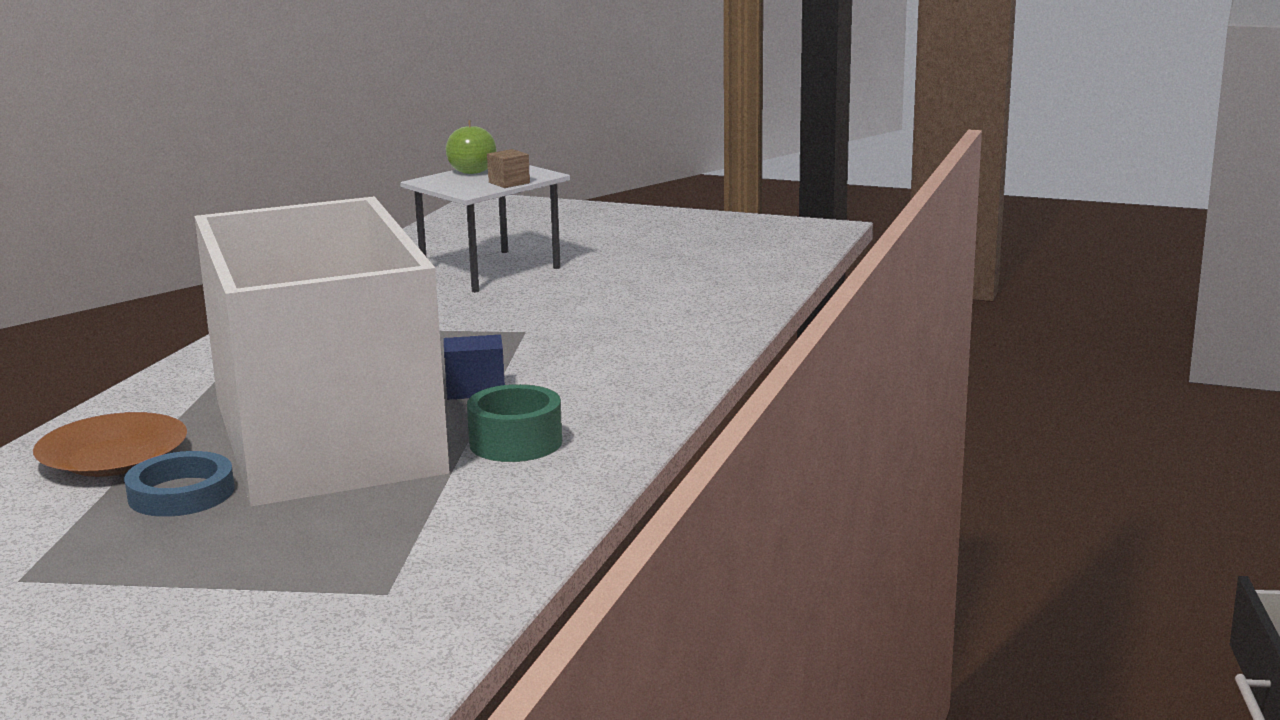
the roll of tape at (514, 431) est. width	0.10 m
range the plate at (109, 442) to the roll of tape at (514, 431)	0.45 m
